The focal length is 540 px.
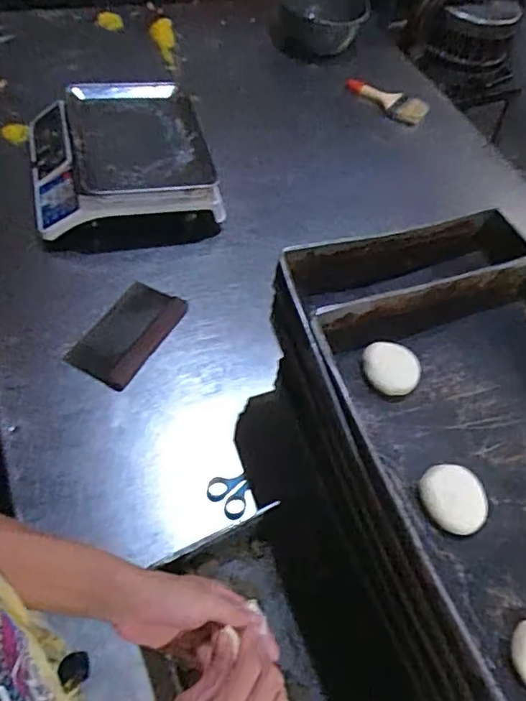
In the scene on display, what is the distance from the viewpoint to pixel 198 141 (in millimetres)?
1048

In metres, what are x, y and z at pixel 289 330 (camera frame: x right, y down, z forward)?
(0.033, -0.024, 0.664)

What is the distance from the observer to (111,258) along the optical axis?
98.0cm

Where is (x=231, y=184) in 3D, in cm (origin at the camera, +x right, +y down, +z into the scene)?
(-6.4, -33.3, 108.2)

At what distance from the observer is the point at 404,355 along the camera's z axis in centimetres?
65.5

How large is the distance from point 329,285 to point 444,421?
0.228 m

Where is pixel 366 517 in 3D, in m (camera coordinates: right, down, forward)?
(0.110, 0.178, 0.573)

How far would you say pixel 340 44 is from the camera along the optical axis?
136.2cm

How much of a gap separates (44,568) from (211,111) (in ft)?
3.654

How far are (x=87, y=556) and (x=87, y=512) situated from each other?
26.8 centimetres

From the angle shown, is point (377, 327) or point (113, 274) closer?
point (377, 327)

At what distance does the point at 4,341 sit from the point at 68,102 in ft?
1.725

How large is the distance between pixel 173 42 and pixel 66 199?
0.646 m

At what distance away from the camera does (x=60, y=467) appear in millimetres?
749

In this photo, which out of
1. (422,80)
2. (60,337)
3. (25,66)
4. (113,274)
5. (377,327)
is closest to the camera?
(377,327)

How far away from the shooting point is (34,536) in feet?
1.553

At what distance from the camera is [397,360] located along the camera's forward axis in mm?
650

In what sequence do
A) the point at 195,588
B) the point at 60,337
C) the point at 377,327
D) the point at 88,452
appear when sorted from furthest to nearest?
the point at 60,337
the point at 88,452
the point at 377,327
the point at 195,588

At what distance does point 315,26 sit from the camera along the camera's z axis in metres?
1.397

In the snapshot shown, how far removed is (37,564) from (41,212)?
2.219 feet

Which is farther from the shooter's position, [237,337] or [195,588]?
[237,337]

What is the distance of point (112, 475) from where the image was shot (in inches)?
29.65
